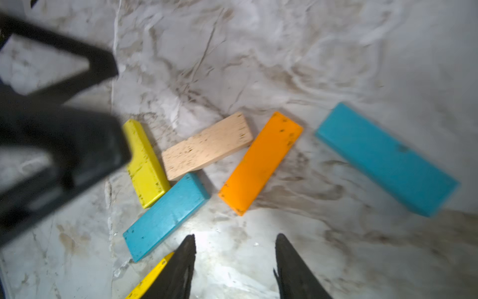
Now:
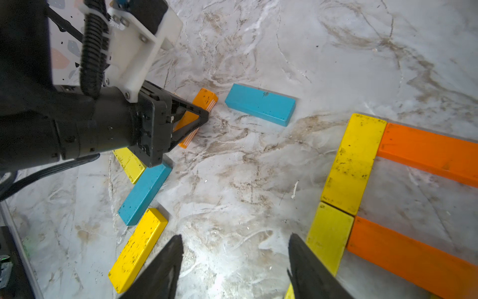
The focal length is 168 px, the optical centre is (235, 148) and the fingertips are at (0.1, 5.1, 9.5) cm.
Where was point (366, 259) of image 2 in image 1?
out of view
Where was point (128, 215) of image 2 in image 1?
[138, 248]
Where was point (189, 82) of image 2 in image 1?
[250, 62]
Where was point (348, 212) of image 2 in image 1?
out of view
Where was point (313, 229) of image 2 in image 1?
out of view
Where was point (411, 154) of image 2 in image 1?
out of view
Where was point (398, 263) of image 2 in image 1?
out of view
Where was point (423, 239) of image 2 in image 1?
out of view
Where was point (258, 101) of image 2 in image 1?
[386, 159]
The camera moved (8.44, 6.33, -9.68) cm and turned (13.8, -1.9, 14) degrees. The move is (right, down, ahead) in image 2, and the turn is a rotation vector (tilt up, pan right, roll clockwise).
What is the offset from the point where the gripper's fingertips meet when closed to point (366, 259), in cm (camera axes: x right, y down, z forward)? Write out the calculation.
Match in image 1: out of view, so can't triangulate
Depth ~ 13.5 cm
Right of the camera ~ 10.6 cm
Down from the camera ~ 8.3 cm
From the fingertips = (right, down, depth) - fingertips = (10.6, 8.3, 13.5) - (0.1, 5.1, 9.5) = (10.5, 3.2, 4.0) cm
Between the fingers? no
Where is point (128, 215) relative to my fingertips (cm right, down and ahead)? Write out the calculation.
Match in image 1: (138, 248)
Lens distortion: small
With the camera's turn undone = (138, 248) rotated by (-13.8, 1.9, -14) degrees = (162, 337)
Shift in y = 337 - 215 = 122 px
Pixels from centre = 337 - 148 = 189 px
Depth = (focal length * move down - pixels from centre * move ahead) / shift = (168 * 6.33 - 189 * (-9.68)) / 122 = (1063.44 - (-1829.52)) / 122 = 2892.96 / 122 = 23.7 cm
Right of the camera ~ -15.2 cm
Down from the camera ~ 8.8 cm
From the fingertips = (right, down, depth) - fingertips = (-15.2, 8.8, 23.7) - (0.1, 5.1, 9.5) = (-15.3, 3.7, 14.2) cm
Between the fingers? no
